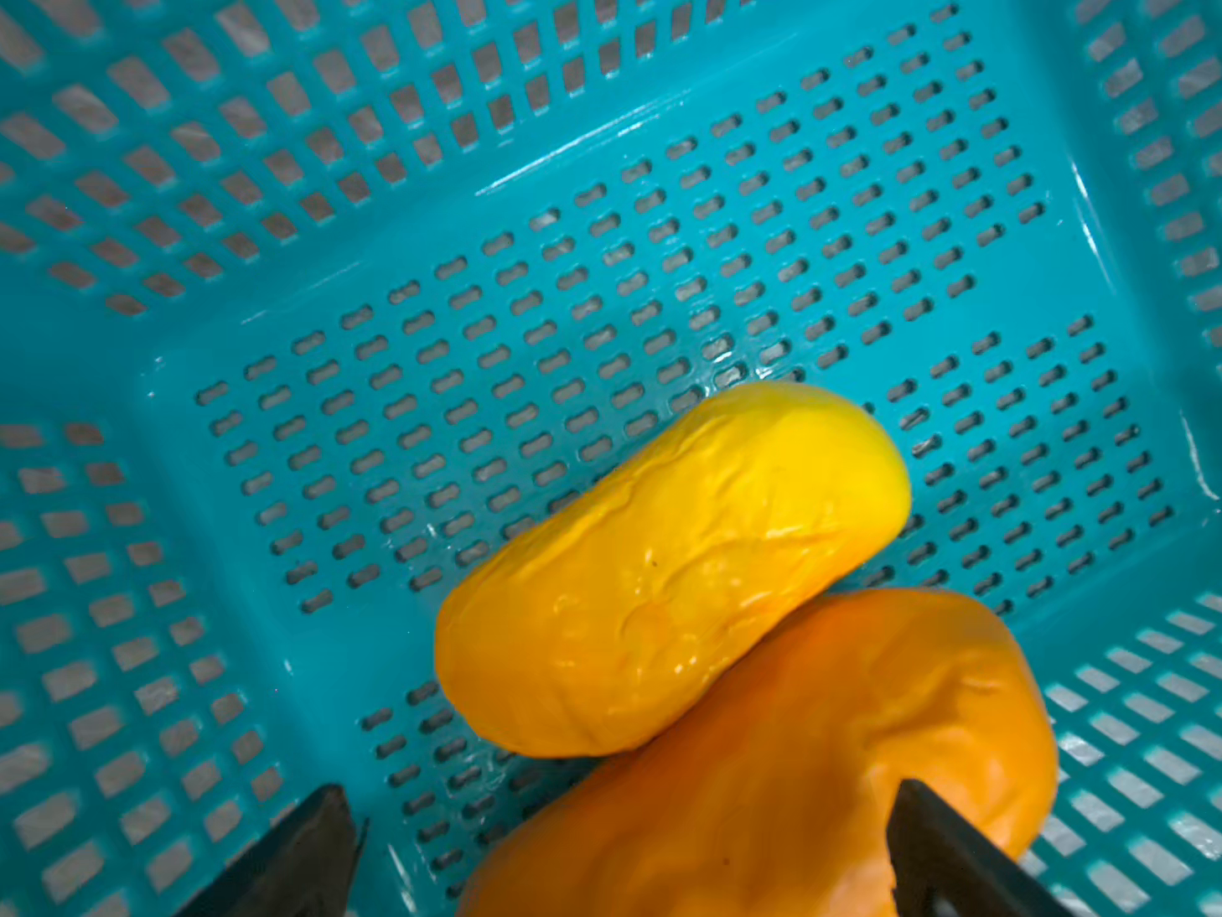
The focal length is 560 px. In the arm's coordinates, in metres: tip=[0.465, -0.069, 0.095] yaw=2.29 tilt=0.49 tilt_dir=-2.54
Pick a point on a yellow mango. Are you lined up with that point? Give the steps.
Yellow mango: pixel (588, 634)
Where the gripper would land: (618, 744)
Error right in the image ≈ -0.006 m
Error up in the image ≈ 0.024 m
Image right, in the arm's axes = (cos(yaw), sin(yaw)) = (cos(2.29), sin(2.29)) = (-0.659, 0.752)
Image up, in the arm's axes = (-sin(yaw), cos(yaw)) = (-0.752, -0.659)
Move = error right × image right + error up × image up = -0.006 × (-0.659, 0.752) + 0.024 × (-0.752, -0.659) = (-0.014, -0.020) m
Target = tip + move = (0.465, -0.069) + (-0.014, -0.020) = (0.451, -0.089) m
Distance to move = √((-0.014)² + (-0.020)²) = 0.024 m
Lined up (within 0.02 m)? 0.024 ≥ 0.02, so no
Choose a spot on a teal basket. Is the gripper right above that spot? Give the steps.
Teal basket: pixel (287, 281)
Where the gripper would land: (618, 744)
Error right in the image ≈ -0.089 m
Error up in the image ≈ 0.107 m
Image right, in the arm's axes = (cos(yaw), sin(yaw)) = (cos(2.29), sin(2.29)) = (-0.659, 0.752)
Image up, in the arm's axes = (-sin(yaw), cos(yaw)) = (-0.752, -0.659)
Move = error right × image right + error up × image up = -0.089 × (-0.659, 0.752) + 0.107 × (-0.752, -0.659) = (-0.022, -0.137) m
Target = tip + move = (0.465, -0.069) + (-0.022, -0.137) = (0.443, -0.206) m
Distance to move = √((-0.022)² + (-0.137)²) = 0.139 m
Lined up (within 0.02 m)? 0.139 ≥ 0.02, so no
